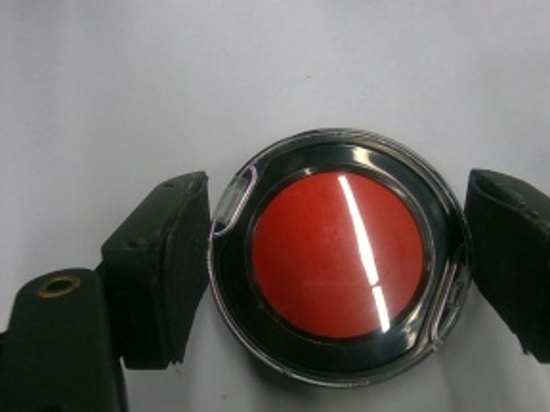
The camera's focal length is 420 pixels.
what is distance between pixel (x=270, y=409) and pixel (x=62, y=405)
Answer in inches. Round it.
2

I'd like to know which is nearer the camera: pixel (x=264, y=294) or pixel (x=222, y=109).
pixel (x=264, y=294)

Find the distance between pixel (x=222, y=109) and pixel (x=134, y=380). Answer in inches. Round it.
3

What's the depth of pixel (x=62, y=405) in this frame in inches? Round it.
2

